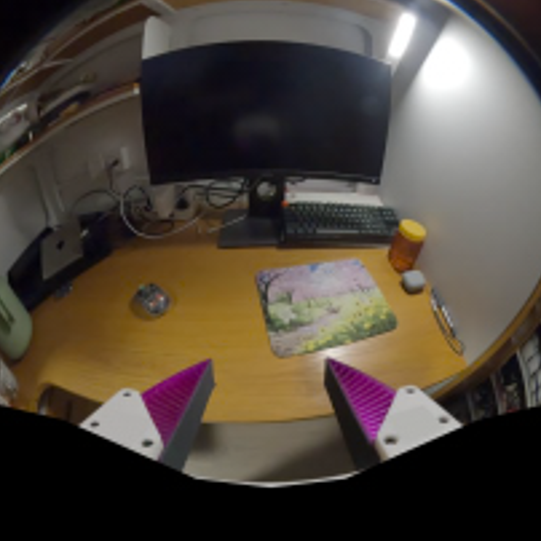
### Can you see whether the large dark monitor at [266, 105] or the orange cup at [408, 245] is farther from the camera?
It would be the orange cup.

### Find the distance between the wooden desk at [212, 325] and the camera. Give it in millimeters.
Maybe 428 mm.

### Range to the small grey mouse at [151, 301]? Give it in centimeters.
The depth is 43.0 cm.

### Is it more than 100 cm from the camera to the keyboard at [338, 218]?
No.

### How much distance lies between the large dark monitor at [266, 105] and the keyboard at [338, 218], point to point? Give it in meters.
It comes to 0.349 m.

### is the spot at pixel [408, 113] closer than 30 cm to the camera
No.

